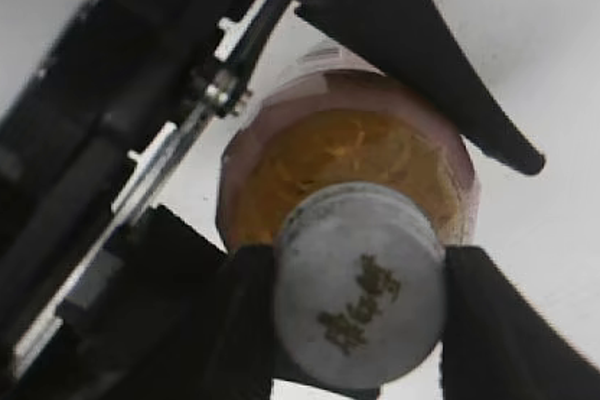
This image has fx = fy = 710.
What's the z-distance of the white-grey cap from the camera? 0.107 m.
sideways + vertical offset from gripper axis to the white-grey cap Left by 0.000 m, up by 0.011 m.
